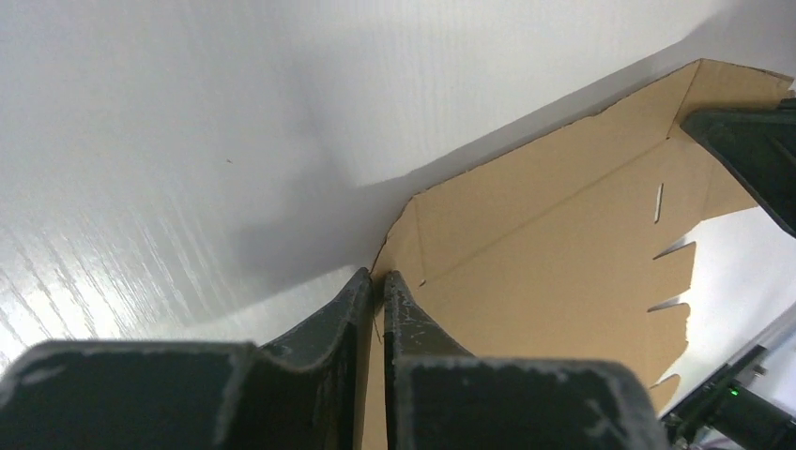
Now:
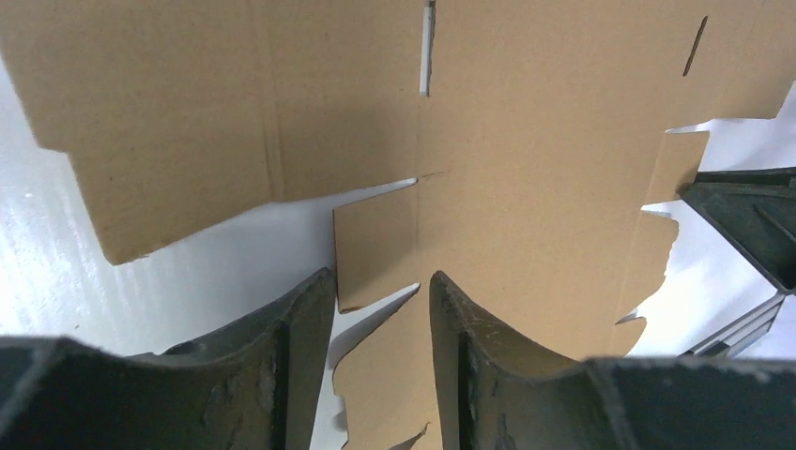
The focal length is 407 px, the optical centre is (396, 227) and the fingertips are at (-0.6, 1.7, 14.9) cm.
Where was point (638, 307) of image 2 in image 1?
[667, 371]
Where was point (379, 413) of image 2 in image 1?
out of view
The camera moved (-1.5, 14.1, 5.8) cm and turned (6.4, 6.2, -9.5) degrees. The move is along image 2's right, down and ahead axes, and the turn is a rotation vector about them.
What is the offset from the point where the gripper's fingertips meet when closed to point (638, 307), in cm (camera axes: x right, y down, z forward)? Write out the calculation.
Same point in image 1: (667, 371)
Lens distortion: small
Corrected for the turn = (667, 371) rotated by (-6.4, -6.2, 9.5) degrees = (589, 453)
Disparity in y = 453 - 307 = 146 px
Pixels from centre = 453 - 227 = 226 px
Depth = (focal length · move down - pixels from centre · move ahead) / disparity = (407 · 14.1 - 226 · 5.8) / 146 = (5738.7 - 1310.8) / 146 = 4427.9 / 146 = 30.3 cm
Right of the camera ≈ 18.2 cm
Down from the camera ≈ 6.1 cm
From the fingertips = (right, down, depth) - fingertips = (18.2, 6.1, 30.3) - (-0.6, 1.7, 14.9) = (18.8, 4.4, 15.4) cm
Between the fingers? no
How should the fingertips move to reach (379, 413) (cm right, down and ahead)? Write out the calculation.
Same point in image 1: out of view, so can't triangulate
Depth by eye ≈ 19.3 cm
Right of the camera = (x - centre x) · depth / focal length = (379 - 396) · 19.3 / 407 = -0.8 cm
Down from the camera = (y - centre y) · depth / focal length = (413 - 227) · 19.3 / 407 = 8.8 cm
From the fingertips = (right, down, depth) - fingertips = (-0.8, 8.8, 19.3) - (-0.6, 1.7, 14.9) = (-0.2, 7.1, 4.4) cm
Between the fingers? no
